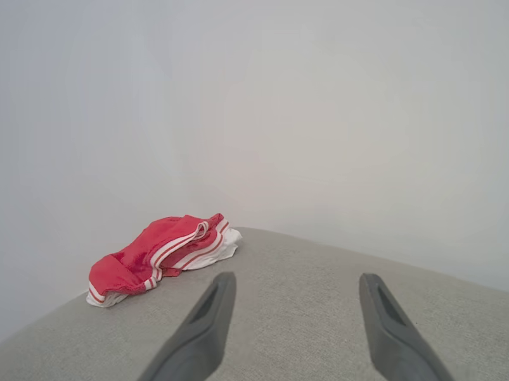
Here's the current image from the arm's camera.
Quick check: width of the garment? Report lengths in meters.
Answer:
0.081 m.
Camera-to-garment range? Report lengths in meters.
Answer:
0.463 m.
